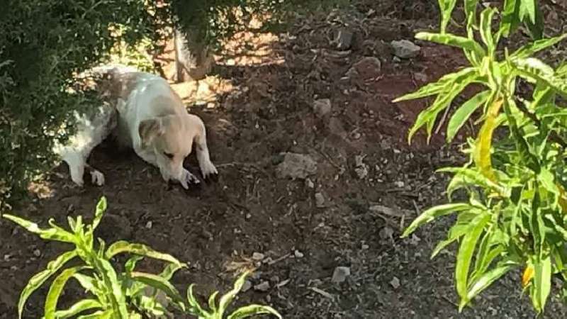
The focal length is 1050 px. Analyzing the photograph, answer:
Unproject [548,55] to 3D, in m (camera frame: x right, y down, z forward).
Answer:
(1.23, -0.48, 4.88)

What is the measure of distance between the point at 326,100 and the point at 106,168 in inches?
37.6

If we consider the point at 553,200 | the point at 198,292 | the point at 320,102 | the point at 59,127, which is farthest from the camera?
the point at 320,102

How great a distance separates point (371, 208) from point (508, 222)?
8.07ft

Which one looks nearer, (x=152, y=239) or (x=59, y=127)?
(x=59, y=127)

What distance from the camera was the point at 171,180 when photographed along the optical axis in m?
4.01

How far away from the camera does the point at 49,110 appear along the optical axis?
2879 mm

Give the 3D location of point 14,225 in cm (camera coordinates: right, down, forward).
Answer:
(-98, 24, 382)

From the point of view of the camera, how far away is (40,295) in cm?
350

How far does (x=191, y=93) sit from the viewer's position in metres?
4.58

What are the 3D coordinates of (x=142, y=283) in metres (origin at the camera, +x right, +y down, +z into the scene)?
(-0.20, 0.17, 1.47)

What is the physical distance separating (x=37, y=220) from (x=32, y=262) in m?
0.21

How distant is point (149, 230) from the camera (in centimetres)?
379

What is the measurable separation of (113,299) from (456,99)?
10.8 feet

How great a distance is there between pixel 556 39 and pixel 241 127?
2.94 m

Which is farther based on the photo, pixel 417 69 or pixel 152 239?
pixel 417 69

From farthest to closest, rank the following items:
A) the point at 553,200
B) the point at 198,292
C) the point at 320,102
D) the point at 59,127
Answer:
the point at 320,102
the point at 198,292
the point at 59,127
the point at 553,200

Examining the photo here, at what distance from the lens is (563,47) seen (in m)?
4.89

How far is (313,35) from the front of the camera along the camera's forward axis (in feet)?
16.3

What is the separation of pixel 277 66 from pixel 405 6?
0.84m

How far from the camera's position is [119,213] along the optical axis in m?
3.86

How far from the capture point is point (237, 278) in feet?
11.9

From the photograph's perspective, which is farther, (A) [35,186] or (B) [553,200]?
(A) [35,186]
